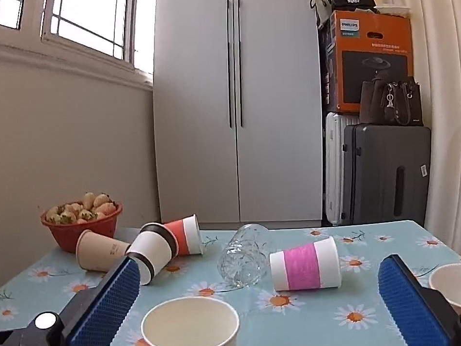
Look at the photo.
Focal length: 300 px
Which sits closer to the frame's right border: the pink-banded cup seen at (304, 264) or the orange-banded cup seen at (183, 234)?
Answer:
The pink-banded cup.
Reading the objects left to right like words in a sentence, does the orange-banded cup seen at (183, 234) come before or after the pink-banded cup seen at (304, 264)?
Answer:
Before.
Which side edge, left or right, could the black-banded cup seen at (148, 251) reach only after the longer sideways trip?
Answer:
Right.
